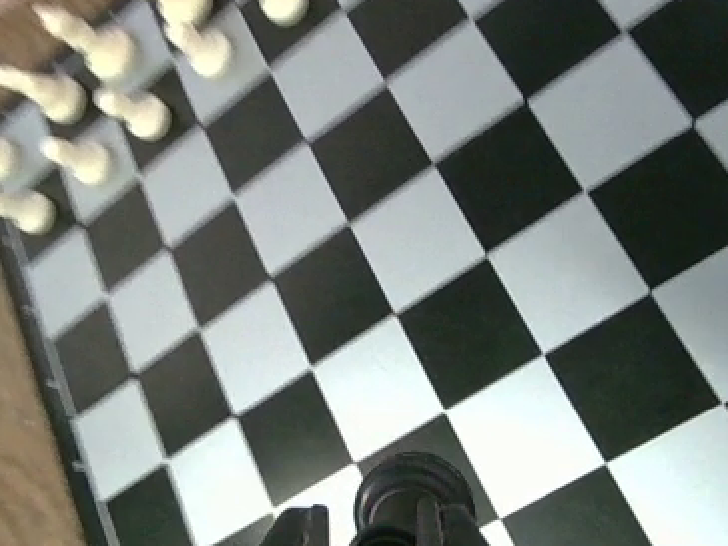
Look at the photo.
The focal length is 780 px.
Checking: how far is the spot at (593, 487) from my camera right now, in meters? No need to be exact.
0.19 meters

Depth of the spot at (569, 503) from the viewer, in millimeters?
197 millimeters

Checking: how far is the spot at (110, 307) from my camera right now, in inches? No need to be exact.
11 inches

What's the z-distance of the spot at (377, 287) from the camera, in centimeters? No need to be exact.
23 centimeters

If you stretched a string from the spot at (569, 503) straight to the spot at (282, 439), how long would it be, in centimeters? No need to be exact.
9 centimeters

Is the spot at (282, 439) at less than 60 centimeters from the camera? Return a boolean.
true

